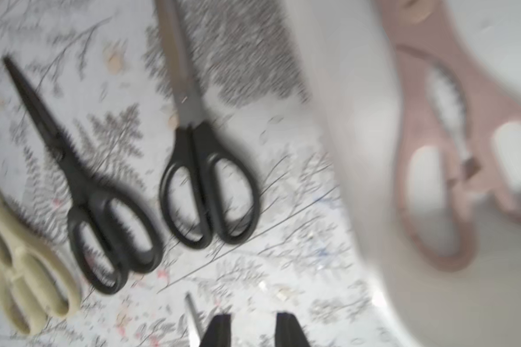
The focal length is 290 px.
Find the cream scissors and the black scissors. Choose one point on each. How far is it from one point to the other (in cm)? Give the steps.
Cream scissors: pixel (27, 270), depth: about 23.1 cm
Black scissors: pixel (91, 212), depth: about 20.8 cm
Offset across the image: about 7.8 cm
Depth offset = 23.1 - 20.8 = 2.3 cm
Straight-line distance = sqrt(offset across the image^2 + depth offset^2) = sqrt(7.8^2 + 2.3^2) = 8.1 cm
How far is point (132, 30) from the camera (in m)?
0.185
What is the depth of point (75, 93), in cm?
20.4
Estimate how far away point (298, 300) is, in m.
0.190
